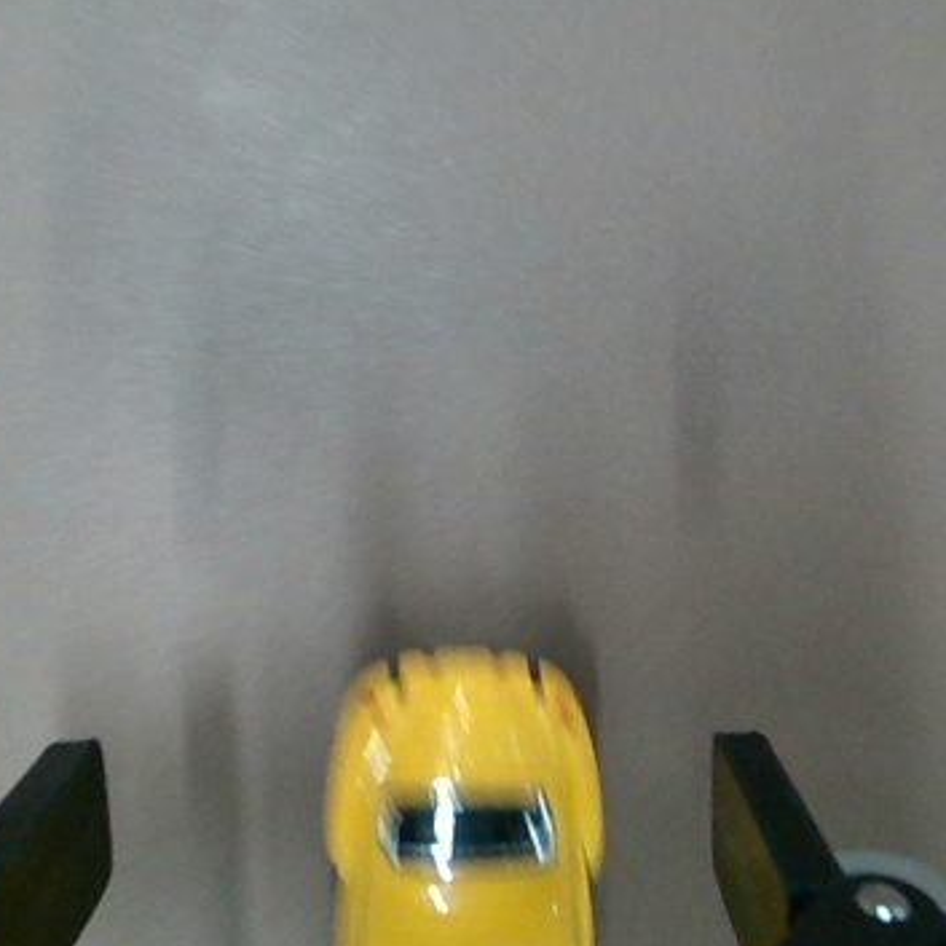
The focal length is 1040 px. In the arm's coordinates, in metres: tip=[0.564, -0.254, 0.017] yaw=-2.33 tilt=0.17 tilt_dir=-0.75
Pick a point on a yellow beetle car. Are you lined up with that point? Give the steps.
Yellow beetle car: at (462, 832)
Where the gripper would land: (415, 751)
Offset right in the image ≈ 0.008 m
Offset up in the image ≈ -0.008 m
Image right, in the arm's axes = (cos(yaw), sin(yaw)) = (cos(-2.33), sin(-2.33)) = (-0.688, -0.725)
Image up, in the arm's axes = (-sin(yaw), cos(yaw)) = (0.725, -0.688)
Move = offset right * image right + offset up * image up = 0.008 * (-0.688, -0.725) + (-0.008) * (0.725, -0.688) = (-0.011, 0.000) m
Goal = tip + move = (0.564, -0.254) + (-0.011, 0.000) = (0.553, -0.254) m
Distance to move = sqrt((-0.011)^2 + 0.000^2) = 0.011 m
Lined up (within 0.02 m)? 0.011 < 0.02, so yes
